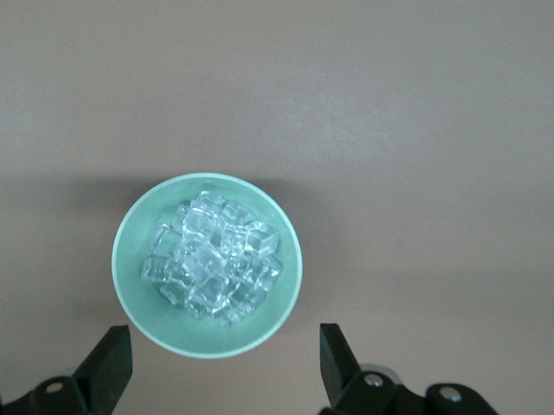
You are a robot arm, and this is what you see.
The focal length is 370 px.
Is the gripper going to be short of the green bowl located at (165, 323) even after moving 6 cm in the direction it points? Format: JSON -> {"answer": true}
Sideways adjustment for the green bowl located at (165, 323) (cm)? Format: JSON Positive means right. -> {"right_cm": -5.4}
